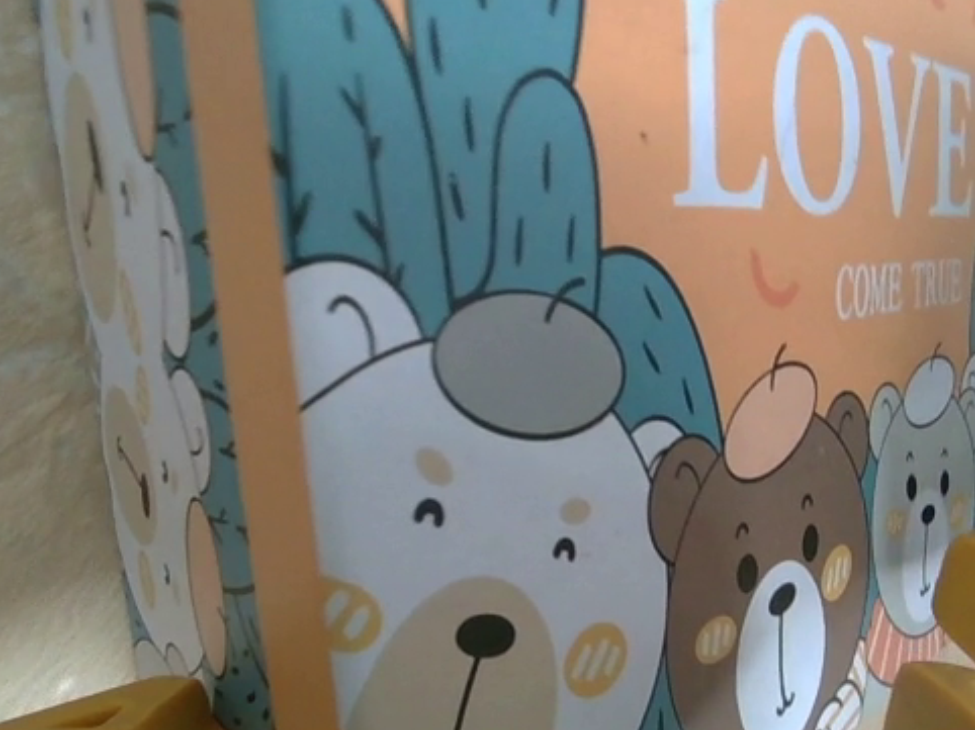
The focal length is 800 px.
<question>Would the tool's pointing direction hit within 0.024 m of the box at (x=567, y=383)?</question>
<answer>nope</answer>
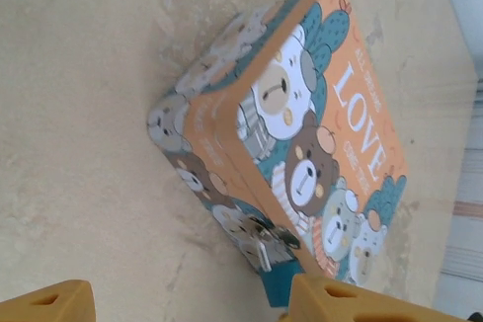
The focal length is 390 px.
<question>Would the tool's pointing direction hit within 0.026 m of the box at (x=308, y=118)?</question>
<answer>nope</answer>
